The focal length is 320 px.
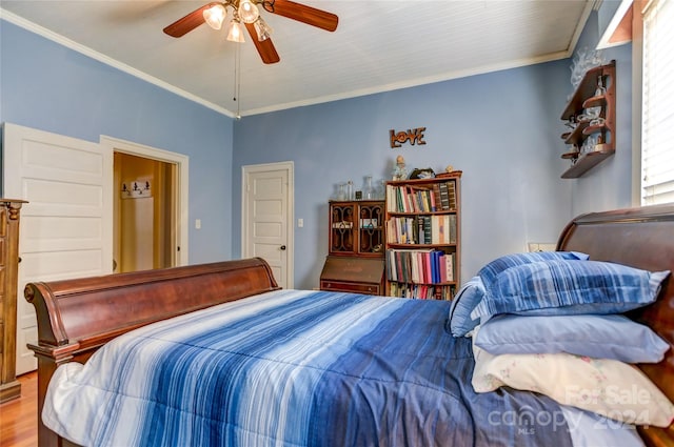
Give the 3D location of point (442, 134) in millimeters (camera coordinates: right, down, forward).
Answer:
(1144, -968, 3496)

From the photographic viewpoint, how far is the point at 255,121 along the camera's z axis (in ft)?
14.9

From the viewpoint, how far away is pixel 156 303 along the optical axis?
1.58 meters

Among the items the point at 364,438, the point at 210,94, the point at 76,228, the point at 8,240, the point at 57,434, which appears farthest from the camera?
the point at 210,94

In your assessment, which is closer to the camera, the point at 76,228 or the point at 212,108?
the point at 76,228

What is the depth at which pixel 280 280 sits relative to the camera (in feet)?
14.2

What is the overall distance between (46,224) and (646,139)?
4.08 meters

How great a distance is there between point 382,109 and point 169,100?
8.23 ft

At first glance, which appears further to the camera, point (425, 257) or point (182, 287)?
point (425, 257)

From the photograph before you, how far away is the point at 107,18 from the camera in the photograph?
8.50 feet

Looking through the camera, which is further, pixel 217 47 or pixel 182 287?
pixel 217 47

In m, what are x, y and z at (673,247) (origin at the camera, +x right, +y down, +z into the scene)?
(0.89, 0.06, 0.85)

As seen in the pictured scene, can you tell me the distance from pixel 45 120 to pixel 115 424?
2852mm

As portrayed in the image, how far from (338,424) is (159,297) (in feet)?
3.84

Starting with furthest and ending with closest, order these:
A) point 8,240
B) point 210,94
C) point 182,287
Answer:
point 210,94, point 8,240, point 182,287

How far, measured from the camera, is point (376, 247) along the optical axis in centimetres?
357

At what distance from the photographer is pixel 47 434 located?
4.08 ft

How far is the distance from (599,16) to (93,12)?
367 cm

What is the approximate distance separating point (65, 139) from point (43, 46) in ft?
2.56

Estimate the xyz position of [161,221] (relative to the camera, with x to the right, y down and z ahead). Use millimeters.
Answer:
(-2457, -30, 4531)

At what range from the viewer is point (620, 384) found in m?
0.77

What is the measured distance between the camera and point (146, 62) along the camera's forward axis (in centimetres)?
325

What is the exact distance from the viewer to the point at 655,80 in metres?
1.50
